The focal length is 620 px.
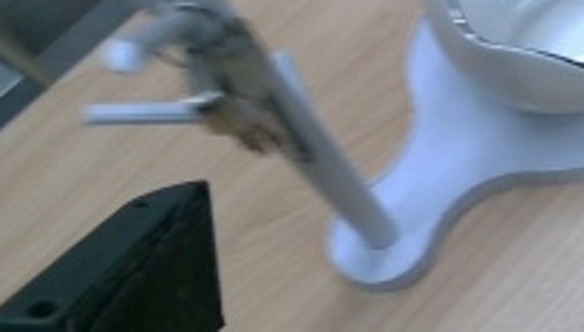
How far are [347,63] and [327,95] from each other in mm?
26

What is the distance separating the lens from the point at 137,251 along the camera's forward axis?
0.08 m

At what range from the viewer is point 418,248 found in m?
0.31

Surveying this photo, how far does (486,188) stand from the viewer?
31.3cm

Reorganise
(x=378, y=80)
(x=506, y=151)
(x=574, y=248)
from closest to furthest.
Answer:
(x=574, y=248) < (x=506, y=151) < (x=378, y=80)

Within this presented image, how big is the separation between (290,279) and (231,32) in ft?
0.63

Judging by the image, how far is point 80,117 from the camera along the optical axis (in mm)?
490

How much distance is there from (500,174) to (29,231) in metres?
0.32

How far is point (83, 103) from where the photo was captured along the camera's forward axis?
496 millimetres

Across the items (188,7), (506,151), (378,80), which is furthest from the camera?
(378,80)

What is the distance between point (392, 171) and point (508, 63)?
102 millimetres

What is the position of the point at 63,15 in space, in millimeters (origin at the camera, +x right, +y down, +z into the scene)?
(-564, -381, 1708)

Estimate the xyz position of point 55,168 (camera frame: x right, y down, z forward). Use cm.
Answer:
(-16.3, 0.2, 47.4)

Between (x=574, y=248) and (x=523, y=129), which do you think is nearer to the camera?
(x=574, y=248)

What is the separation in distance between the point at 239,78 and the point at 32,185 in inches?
12.74

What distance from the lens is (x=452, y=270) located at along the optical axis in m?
0.31

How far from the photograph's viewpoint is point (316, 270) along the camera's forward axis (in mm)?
343

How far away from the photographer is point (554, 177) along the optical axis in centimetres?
29.9

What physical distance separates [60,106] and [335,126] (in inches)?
9.16

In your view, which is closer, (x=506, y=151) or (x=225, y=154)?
(x=506, y=151)

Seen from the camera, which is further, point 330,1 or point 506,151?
point 330,1

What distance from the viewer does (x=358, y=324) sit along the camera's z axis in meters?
0.32

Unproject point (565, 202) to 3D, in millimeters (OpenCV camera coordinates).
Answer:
(140, 19, 297)
